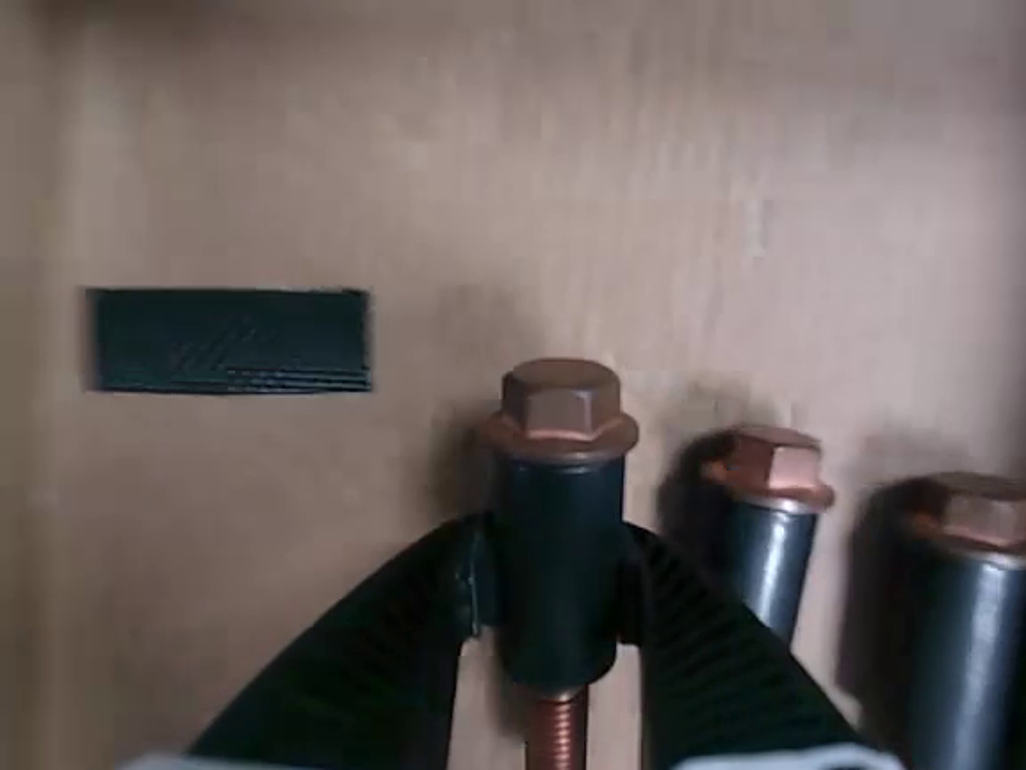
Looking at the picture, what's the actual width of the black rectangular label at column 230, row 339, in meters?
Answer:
0.018
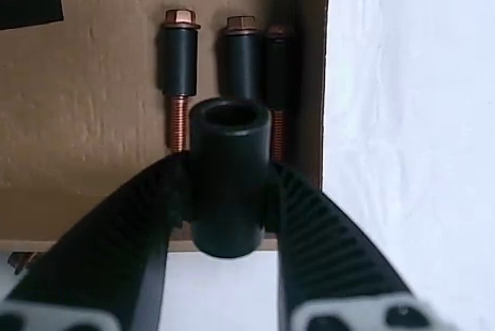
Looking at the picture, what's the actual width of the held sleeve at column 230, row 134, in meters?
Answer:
0.019
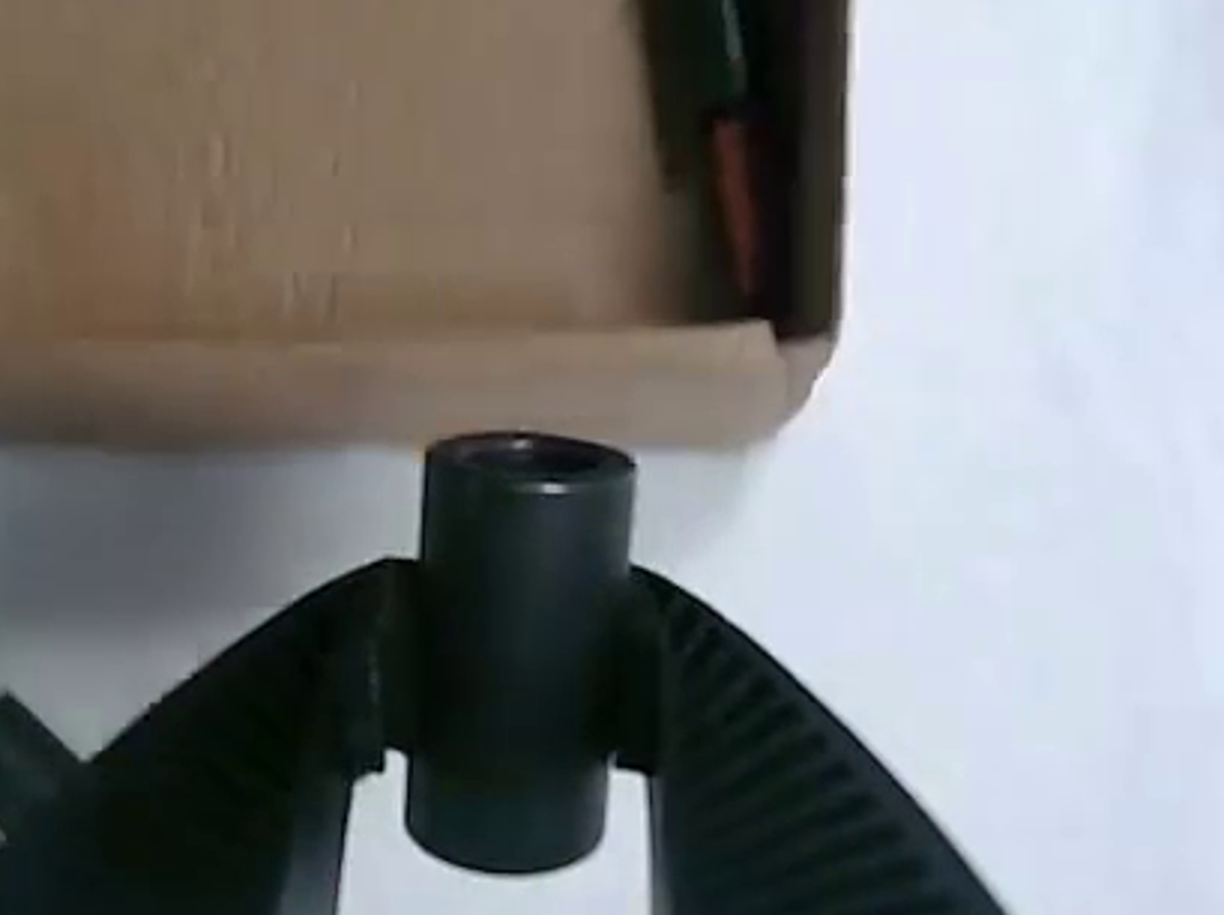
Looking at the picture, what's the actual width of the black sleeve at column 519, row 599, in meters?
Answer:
0.021
